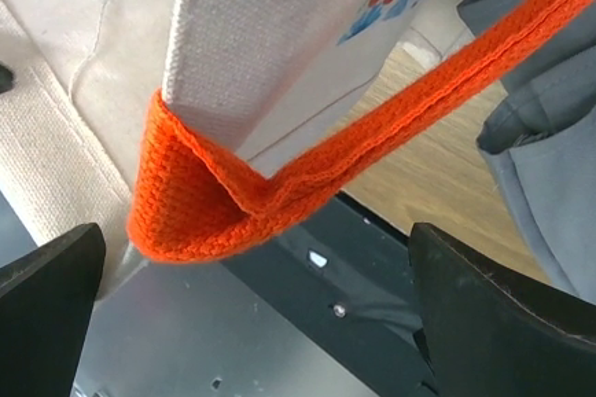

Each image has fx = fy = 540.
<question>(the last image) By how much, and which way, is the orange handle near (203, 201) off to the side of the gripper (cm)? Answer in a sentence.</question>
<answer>With respect to the gripper tips, the lateral displacement of the orange handle near (203, 201) is 0.7 centimetres to the left.</answer>
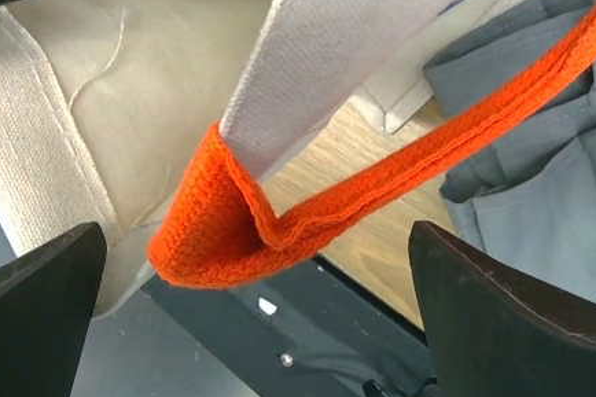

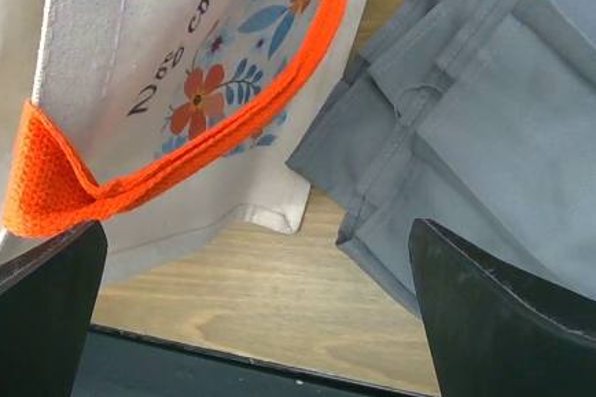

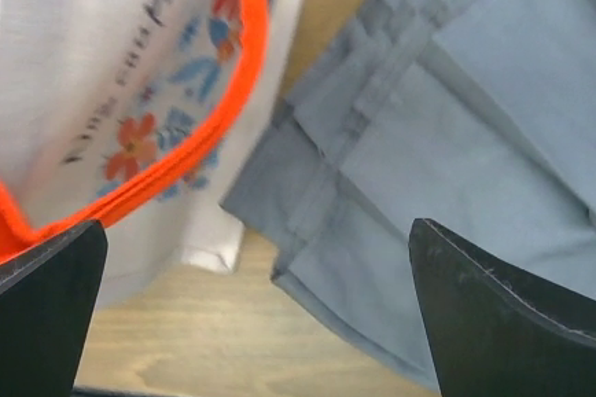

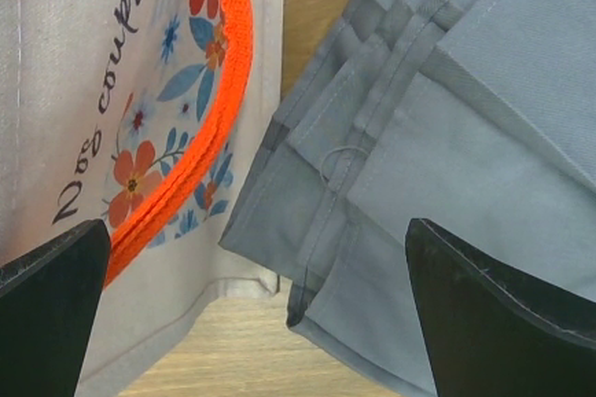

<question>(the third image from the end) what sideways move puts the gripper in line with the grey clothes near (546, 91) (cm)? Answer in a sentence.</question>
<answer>The lateral move that lines the hand up with the grey clothes near (546, 91) is 13.8 centimetres to the right.</answer>
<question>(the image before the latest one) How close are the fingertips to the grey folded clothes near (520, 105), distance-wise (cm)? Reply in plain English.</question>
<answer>Distance from the fingertips to the grey folded clothes near (520, 105): 18.1 centimetres.</answer>
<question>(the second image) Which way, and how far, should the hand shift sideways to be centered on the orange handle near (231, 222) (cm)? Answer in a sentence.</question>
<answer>The arm's lateral step to align the jaws with the orange handle near (231, 222) is 0.3 centimetres to the left.</answer>
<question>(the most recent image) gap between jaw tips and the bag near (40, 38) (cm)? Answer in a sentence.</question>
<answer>The gap from the gripper tips to the bag near (40, 38) is around 7.4 centimetres.</answer>
